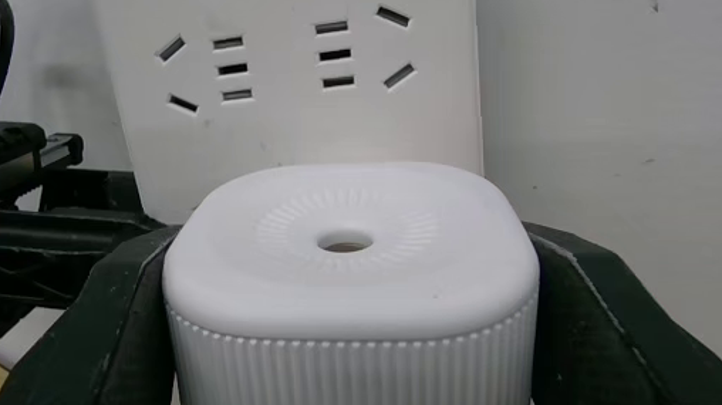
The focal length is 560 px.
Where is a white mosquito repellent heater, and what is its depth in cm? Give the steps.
Position in the image: (353, 284)
Edge pixels: (174, 344), (533, 344)
Size in the image = 533 - 174 = 359 px
Actual size: about 4.9 cm
Depth = focal length * actual size / size in the image = 560 * 4.9 / 359 = 7.6 cm
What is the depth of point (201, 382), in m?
0.075
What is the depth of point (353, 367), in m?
0.067
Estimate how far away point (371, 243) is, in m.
0.088
